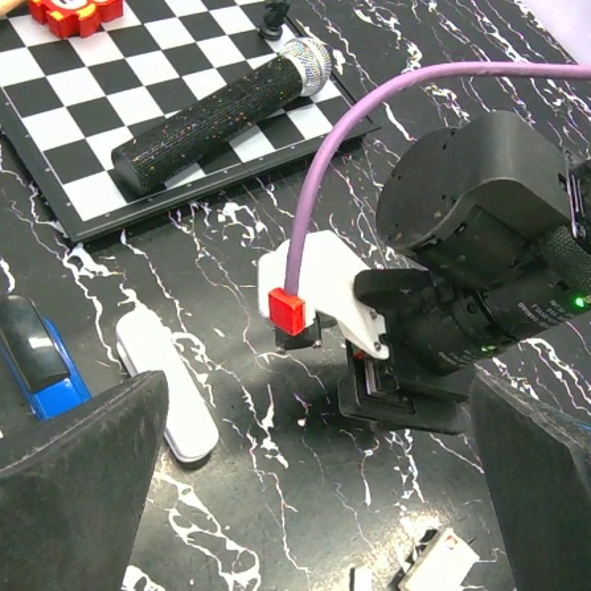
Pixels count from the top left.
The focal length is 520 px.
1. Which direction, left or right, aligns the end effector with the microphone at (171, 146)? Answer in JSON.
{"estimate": "left"}
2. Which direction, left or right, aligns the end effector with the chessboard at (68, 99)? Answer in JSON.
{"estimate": "left"}
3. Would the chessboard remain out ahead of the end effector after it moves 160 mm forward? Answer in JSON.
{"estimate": true}
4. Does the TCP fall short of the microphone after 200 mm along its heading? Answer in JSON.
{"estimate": true}
